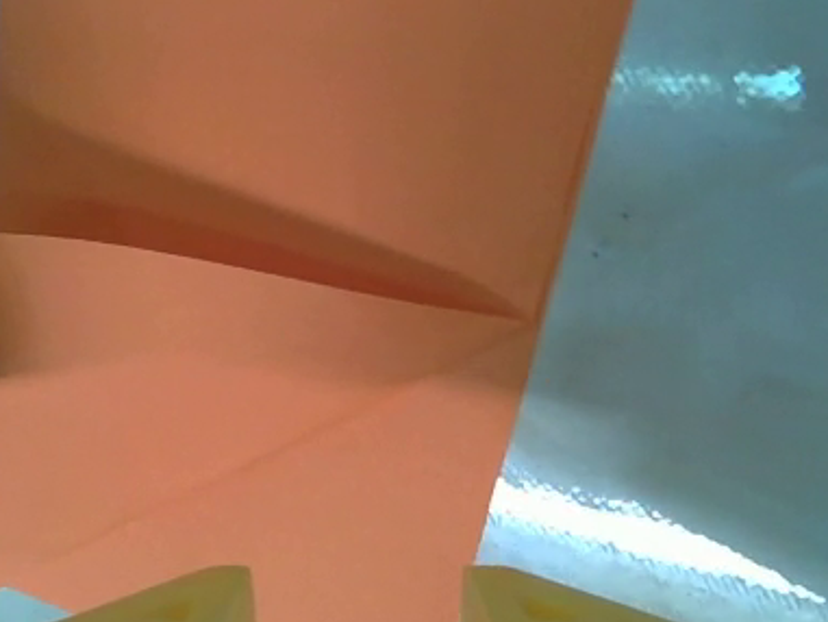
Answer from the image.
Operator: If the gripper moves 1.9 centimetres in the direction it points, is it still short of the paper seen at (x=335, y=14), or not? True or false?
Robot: True
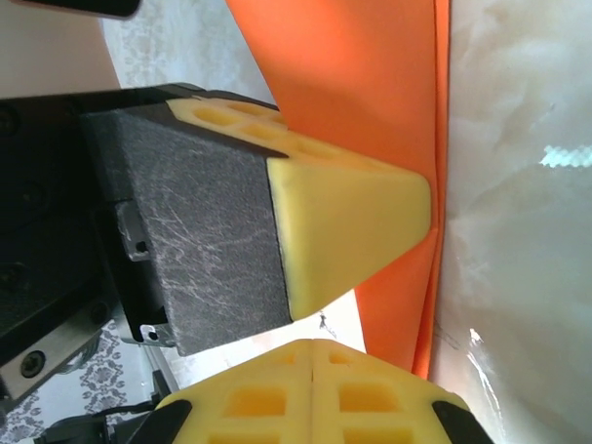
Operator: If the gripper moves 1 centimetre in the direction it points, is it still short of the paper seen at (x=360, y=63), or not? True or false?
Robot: True
